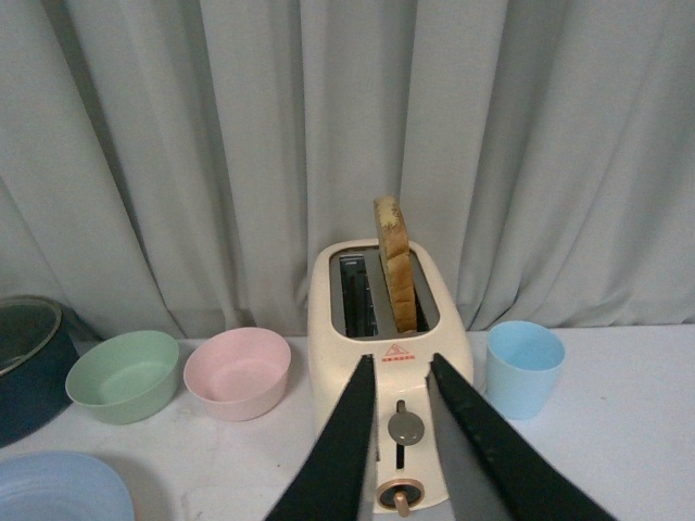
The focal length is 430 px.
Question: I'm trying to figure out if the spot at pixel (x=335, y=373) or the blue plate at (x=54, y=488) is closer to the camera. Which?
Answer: spot at pixel (x=335, y=373)

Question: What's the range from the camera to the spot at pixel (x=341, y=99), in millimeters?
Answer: 394

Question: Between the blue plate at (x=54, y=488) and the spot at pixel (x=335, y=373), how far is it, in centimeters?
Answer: 30.2

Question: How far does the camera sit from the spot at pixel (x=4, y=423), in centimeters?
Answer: 44.3

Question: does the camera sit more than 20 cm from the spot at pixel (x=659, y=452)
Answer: Yes.

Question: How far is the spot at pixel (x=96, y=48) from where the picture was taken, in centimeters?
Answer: 37.4

